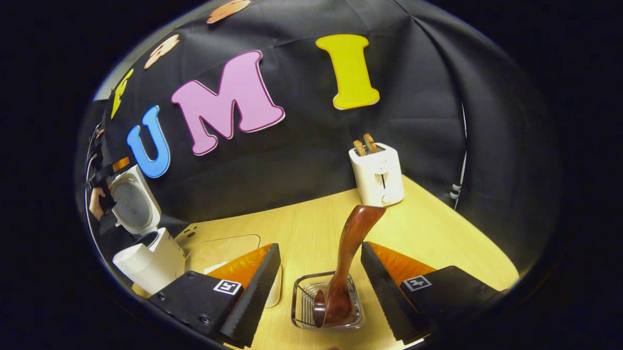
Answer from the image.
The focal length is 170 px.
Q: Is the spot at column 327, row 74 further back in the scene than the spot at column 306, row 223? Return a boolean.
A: False
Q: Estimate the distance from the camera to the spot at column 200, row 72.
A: 13.3 inches or so.
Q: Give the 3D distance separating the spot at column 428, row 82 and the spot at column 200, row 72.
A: About 29.4 inches.
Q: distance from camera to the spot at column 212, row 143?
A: I'd estimate 18.6 inches.
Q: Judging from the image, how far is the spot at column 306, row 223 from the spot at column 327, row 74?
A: roughly 20.4 inches
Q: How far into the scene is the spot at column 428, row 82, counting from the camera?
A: It's roughly 13.6 inches from the lens.
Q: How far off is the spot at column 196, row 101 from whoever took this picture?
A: 15.3 inches from the camera.
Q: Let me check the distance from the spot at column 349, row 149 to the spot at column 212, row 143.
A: Roughly 18.4 inches in a straight line.
